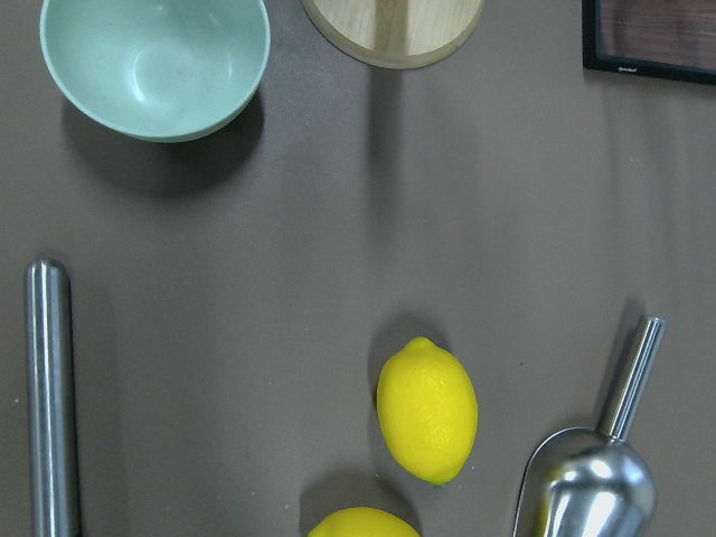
Which sits in front relative to the camera, the surface at (x=5, y=505) or the surface at (x=542, y=101)?

The surface at (x=5, y=505)

Depth reading at the surface at (x=329, y=21)?

~15.1 inches

Give me the range from the camera to the surface at (x=227, y=109).

~13.4 inches

What's the camera depth reading for the surface at (x=153, y=422)?

~13.5 inches

Camera-to-surface at (x=360, y=214) range?

~15.0 inches

Estimate the camera's range to the surface at (x=236, y=241).

~14.4 inches

